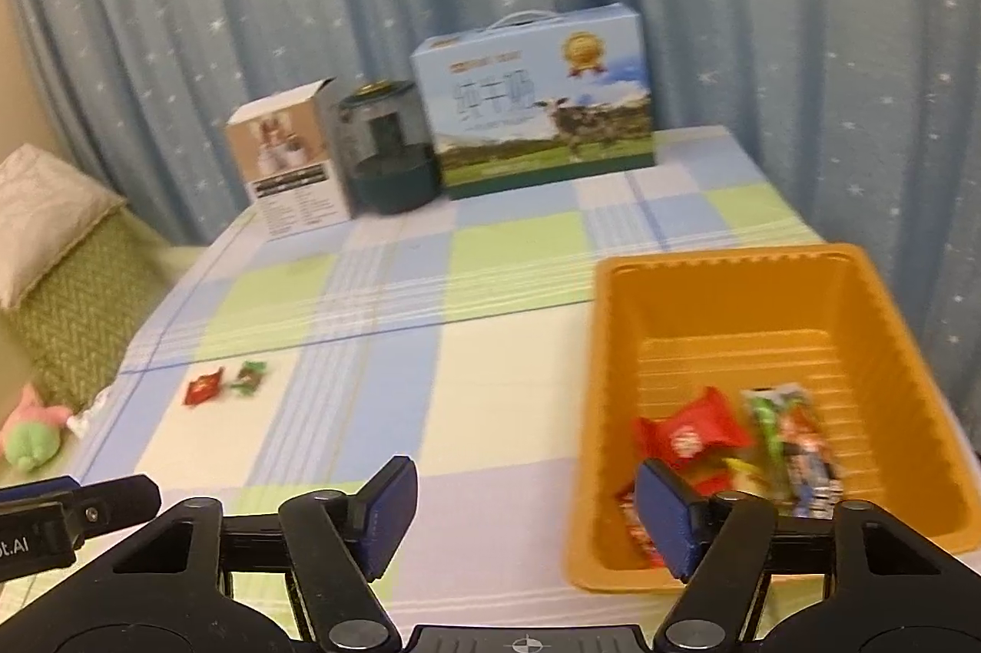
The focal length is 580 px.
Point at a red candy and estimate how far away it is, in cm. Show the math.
Location: (704, 422)
Edges: (643, 455), (732, 415)
Apparent size = sqrt((732 - 643)**2 + (455 - 415)**2) = 98 px
True size ~ 6.2 cm
Depth = focal length * true size / apparent size = 580 * 6.2 / 98 = 36.7 cm
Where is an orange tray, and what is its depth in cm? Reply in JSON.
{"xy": [747, 318], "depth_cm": 44.0}
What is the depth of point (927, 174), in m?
0.792
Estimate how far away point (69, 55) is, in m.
1.070
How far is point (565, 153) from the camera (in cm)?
71.3
